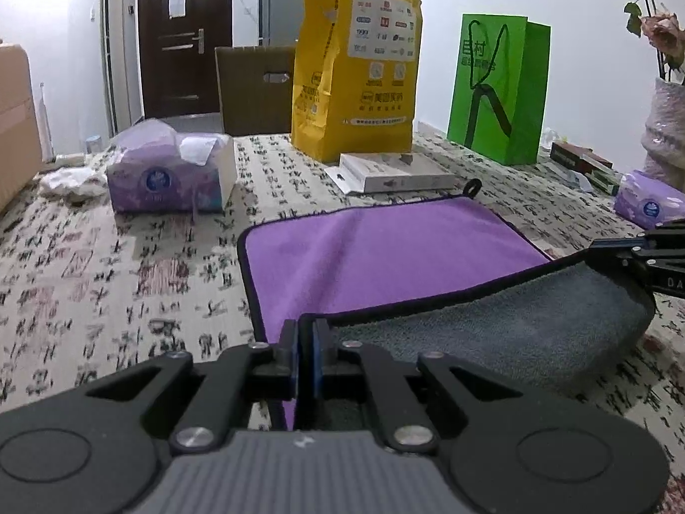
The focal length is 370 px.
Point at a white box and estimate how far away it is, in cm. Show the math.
Location: (392, 170)
Endpoints: (336, 173), (453, 173)
Apparent size = 453 - 336 = 117 px
Real size ≈ 15.6 cm
Distance = focal length · real size / apparent size = 370 · 15.6 / 117 = 49.3 cm
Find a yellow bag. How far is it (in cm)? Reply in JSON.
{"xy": [357, 58], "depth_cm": 46.2}
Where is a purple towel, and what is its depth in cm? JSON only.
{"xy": [372, 253], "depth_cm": 31.8}
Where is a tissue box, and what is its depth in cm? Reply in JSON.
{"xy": [171, 179], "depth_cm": 37.0}
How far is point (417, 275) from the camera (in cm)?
29.0
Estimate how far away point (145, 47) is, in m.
3.765
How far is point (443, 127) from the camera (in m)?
1.490
